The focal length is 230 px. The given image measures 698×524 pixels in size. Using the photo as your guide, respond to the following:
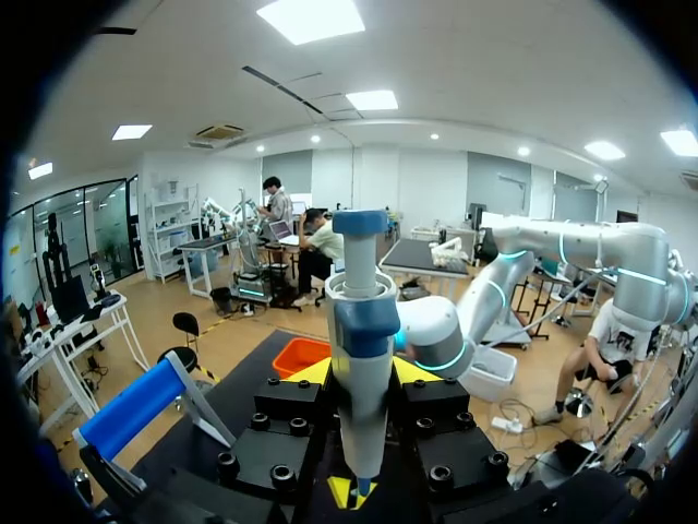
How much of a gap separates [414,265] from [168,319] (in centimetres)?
291.0

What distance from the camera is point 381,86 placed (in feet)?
6.655

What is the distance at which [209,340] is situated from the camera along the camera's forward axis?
189.5 centimetres

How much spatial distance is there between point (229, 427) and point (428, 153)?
17.671 feet

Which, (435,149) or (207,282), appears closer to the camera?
(207,282)

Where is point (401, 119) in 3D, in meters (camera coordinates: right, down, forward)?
(0.647, -2.413, 3.012)

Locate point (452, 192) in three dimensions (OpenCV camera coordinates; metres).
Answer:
(2.027, -1.792, 4.640)

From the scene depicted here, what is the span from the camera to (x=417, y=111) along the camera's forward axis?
2.736 metres

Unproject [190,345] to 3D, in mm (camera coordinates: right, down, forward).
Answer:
(-1668, 705, 1741)

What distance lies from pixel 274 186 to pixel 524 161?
5.240 metres

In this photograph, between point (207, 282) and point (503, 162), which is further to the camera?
point (503, 162)

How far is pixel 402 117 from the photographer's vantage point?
302.2 cm

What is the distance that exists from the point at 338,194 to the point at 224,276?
3247 millimetres

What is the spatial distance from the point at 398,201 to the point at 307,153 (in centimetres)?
266.3

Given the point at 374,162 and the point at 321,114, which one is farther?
the point at 374,162

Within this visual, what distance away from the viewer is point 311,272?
2614 mm

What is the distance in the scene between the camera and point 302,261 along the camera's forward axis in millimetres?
2587

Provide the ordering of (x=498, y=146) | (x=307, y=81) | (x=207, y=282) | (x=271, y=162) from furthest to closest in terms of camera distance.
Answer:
(x=271, y=162) → (x=498, y=146) → (x=207, y=282) → (x=307, y=81)

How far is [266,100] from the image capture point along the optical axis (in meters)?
2.178

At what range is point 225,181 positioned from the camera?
15.310 ft

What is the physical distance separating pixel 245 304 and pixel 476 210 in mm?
4697

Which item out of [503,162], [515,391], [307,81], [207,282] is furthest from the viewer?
[503,162]

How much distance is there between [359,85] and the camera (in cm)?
200.8
